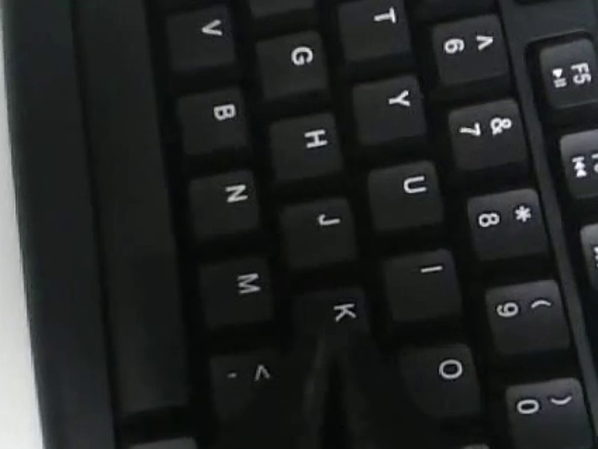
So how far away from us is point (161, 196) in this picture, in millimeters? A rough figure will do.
154 mm
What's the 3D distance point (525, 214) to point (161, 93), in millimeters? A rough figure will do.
84 mm
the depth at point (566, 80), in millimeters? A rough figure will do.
144 mm
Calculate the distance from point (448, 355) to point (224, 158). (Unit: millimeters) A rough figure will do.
64 mm
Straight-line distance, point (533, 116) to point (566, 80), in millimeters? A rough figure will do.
9 mm
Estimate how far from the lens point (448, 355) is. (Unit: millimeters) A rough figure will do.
139 mm
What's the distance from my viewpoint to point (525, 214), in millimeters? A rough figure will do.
141 mm
